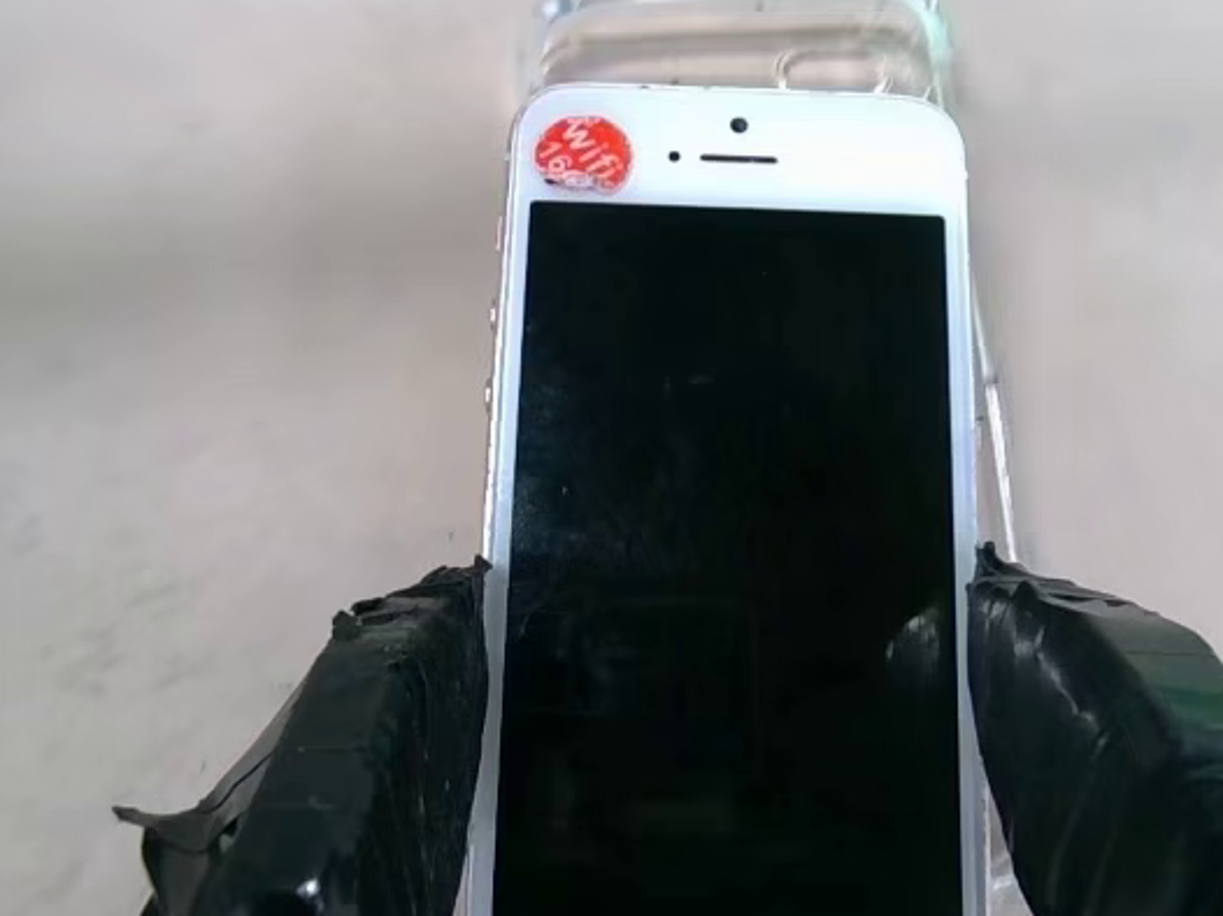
Q1. How wide is the red sticker @ (x=582, y=152), so I know how far to open the claw? Report lengths in m.
A1. 0.012 m

Q2. the depth at the red sticker @ (x=582, y=152)? Report lengths in m.
A2. 0.111 m

